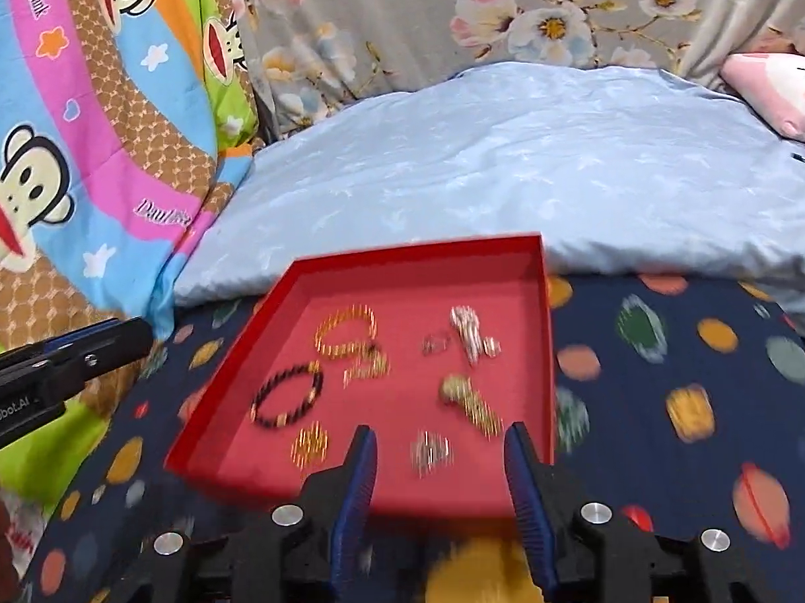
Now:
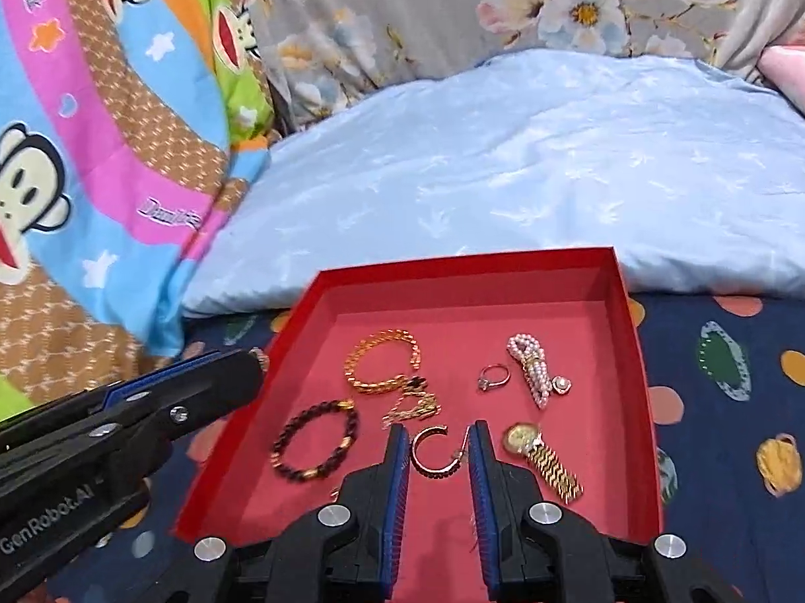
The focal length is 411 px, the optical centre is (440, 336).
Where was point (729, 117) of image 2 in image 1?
[685, 122]
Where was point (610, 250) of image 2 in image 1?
[538, 237]
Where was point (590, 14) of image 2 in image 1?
[557, 28]
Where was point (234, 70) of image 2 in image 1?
[222, 80]
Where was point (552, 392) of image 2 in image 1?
[482, 353]
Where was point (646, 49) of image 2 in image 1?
[612, 60]
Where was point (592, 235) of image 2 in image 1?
[527, 226]
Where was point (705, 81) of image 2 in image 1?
[667, 89]
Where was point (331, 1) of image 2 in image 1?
[315, 16]
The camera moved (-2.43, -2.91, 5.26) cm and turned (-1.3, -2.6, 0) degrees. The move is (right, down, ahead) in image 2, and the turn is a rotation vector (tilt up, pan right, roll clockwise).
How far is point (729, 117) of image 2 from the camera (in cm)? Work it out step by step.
Same point in image 1: (685, 122)
Lens distortion: too large to triangulate
Estimated depth ≈ 51.7 cm
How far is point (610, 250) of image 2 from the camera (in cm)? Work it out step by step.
Same point in image 1: (538, 237)
Lens distortion: too large to triangulate
Estimated depth ≈ 26.7 cm
